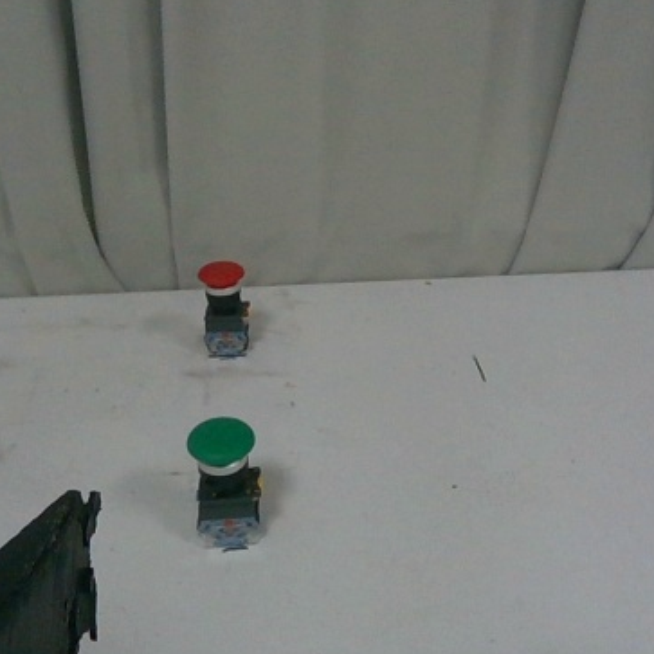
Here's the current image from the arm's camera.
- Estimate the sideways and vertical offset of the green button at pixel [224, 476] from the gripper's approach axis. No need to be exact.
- left 5 centimeters; down 21 centimeters
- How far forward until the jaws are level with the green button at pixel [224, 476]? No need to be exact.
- 24 centimeters
